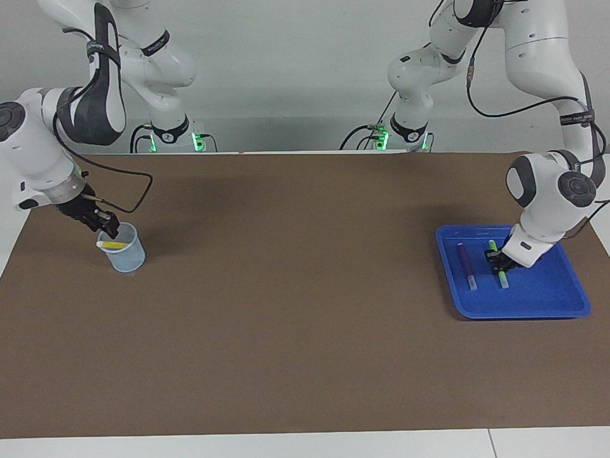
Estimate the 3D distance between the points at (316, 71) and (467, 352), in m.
1.306
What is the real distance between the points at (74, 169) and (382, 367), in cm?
74.6
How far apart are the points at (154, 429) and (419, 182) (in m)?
0.940
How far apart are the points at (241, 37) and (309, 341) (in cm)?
125.5
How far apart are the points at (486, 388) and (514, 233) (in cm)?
33.7
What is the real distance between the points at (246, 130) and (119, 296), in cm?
121.4
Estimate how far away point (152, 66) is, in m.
1.082
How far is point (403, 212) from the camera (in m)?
1.115
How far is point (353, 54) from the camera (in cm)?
165.7
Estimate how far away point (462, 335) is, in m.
0.903
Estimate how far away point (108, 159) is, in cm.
121.2
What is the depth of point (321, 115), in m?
1.910
